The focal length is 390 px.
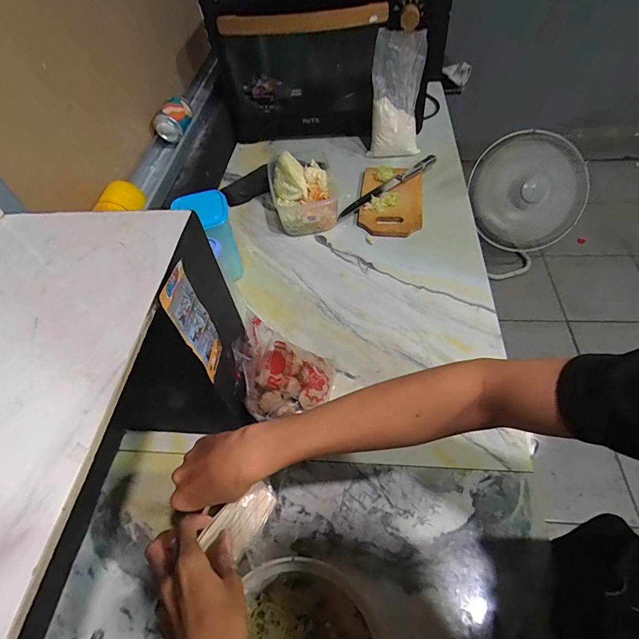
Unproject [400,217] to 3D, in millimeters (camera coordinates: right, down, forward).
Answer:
(170, -212, 816)

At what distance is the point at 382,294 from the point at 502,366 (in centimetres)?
38.0

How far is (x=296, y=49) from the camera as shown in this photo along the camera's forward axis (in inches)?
40.62

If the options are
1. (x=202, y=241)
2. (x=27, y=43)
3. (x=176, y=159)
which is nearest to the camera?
(x=202, y=241)

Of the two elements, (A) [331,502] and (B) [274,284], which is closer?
(A) [331,502]

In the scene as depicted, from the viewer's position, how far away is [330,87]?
1057 millimetres

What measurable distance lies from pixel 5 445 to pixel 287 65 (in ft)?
3.78

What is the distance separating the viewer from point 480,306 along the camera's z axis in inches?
26.90

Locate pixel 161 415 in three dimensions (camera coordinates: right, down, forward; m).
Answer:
(-0.220, 0.134, 0.547)

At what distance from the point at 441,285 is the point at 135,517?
0.60 meters

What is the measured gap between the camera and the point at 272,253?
807 mm

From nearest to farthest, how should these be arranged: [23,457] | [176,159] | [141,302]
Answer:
[23,457] < [141,302] < [176,159]

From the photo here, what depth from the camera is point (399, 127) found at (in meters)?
0.91

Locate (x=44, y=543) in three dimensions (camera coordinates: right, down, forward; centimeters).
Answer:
(-16.2, 13.2, 23.1)

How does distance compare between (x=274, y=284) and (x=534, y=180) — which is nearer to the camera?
(x=274, y=284)

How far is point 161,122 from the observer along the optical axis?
82.7 cm

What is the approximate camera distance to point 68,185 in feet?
2.54

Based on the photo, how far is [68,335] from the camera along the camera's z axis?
32.0 centimetres

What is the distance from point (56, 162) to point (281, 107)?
0.52 m

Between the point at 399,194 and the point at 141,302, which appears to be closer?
the point at 141,302

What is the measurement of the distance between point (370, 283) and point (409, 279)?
7.4cm

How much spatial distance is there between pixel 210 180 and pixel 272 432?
70.2 centimetres

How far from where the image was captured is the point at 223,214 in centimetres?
67.2
